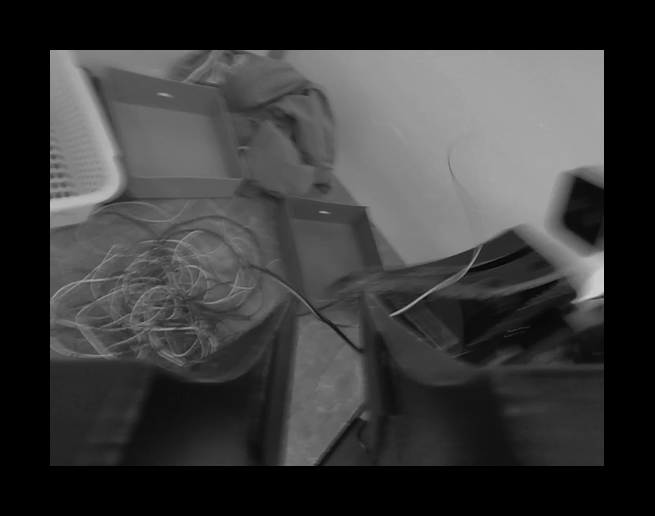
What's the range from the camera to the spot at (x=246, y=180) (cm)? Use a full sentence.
The spot at (x=246, y=180) lies at roughly 59.9 centimetres from the camera.
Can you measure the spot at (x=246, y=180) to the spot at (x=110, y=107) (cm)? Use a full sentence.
Between the spot at (x=246, y=180) and the spot at (x=110, y=107), the distance is 22.6 centimetres.
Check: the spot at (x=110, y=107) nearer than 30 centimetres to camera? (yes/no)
no
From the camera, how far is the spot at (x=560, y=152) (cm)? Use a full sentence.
From the viewpoint of this photo, the spot at (x=560, y=152) is 55.2 centimetres away.
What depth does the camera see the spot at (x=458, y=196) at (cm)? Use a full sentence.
In camera coordinates, the spot at (x=458, y=196) has a depth of 68.8 centimetres.
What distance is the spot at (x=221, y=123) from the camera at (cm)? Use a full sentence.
Along the camera's viewing axis, the spot at (x=221, y=123) is 62.9 centimetres out.
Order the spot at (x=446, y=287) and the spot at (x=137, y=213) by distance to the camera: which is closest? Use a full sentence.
Measured from the camera, the closer of the spot at (x=446, y=287) and the spot at (x=137, y=213) is the spot at (x=446, y=287).
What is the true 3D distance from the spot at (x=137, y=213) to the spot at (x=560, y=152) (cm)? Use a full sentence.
The Euclidean distance from the spot at (x=137, y=213) to the spot at (x=560, y=152) measures 68.1 centimetres.
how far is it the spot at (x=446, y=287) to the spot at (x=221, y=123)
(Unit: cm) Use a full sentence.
As the crow flies, the spot at (x=446, y=287) to the spot at (x=221, y=123) is 58.3 centimetres.
